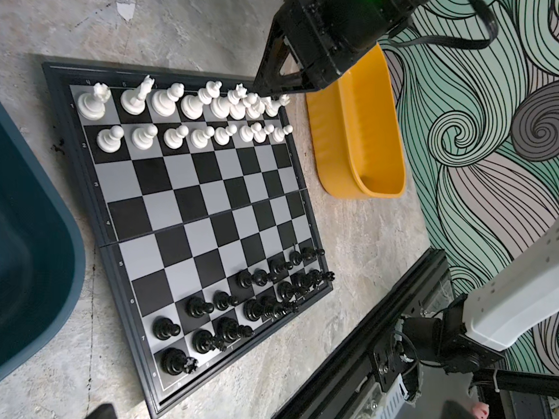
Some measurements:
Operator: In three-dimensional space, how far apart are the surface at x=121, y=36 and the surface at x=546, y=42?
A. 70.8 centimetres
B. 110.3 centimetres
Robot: A. 70.8 centimetres
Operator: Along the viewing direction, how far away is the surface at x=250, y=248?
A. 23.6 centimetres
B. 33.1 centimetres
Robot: B. 33.1 centimetres
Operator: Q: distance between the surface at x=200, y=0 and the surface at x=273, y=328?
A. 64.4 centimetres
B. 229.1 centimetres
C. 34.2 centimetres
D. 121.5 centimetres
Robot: C. 34.2 centimetres
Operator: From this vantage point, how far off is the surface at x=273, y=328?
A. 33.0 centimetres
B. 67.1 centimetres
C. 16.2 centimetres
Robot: A. 33.0 centimetres
